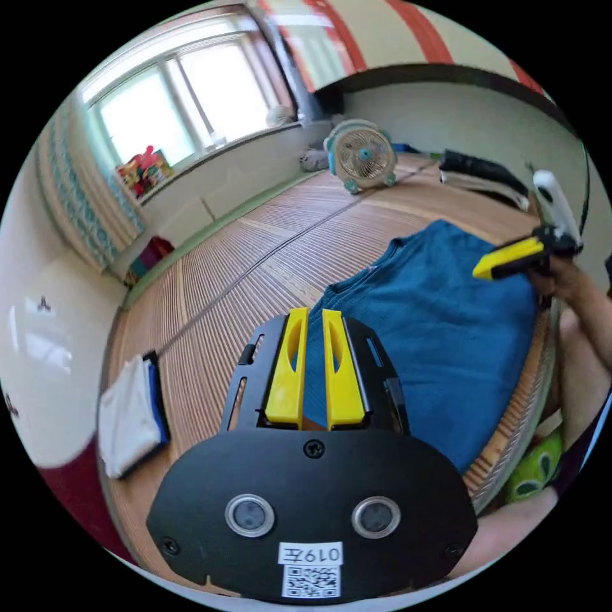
In this photo, does pixel column 315, row 361 lie less than 0.2 metres from the point the shot was taken from?

Nope.

What's the distance from my viewpoint to pixel column 257, row 245 in meters? A rough figure will do. Leave out the unit.

0.83

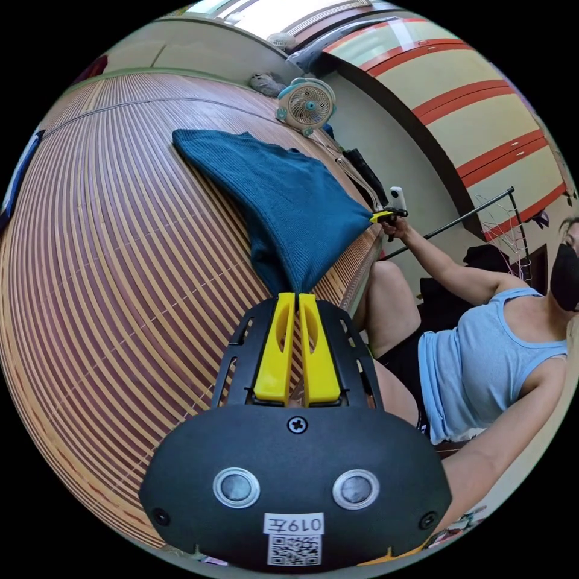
In this photo, does pixel column 256, row 261 lie less than 0.15 metres from the point the shot was taken from?

Nope.

What's the distance from my viewpoint to pixel column 349, row 161 in meters? A rough figure will do. Leave out the unit.

1.05

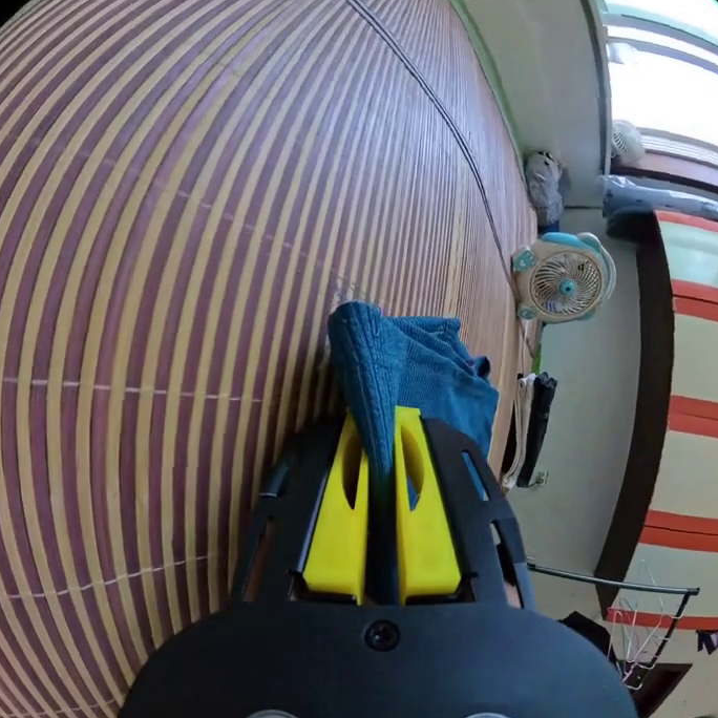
In this photo, does pixel column 577, row 338 lie less than 3 metres from the point the shot was taken from?

Yep.

What's the distance from my viewpoint to pixel column 584, row 220 in meters? A rough figure will do. Leave out the unit.

2.11

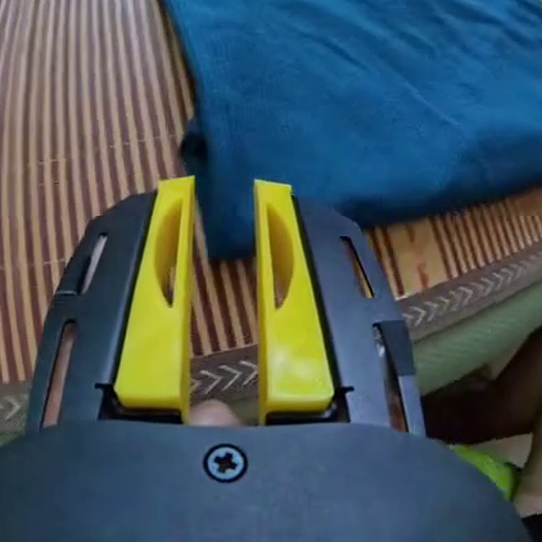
In this photo, does pixel column 527, row 272 lie less than 0.3 metres from the point the shot was taken from?

Nope.

What's the distance from my viewpoint to pixel column 317, row 141 in meters? A rough figure will do. Leave out the unit.

0.34

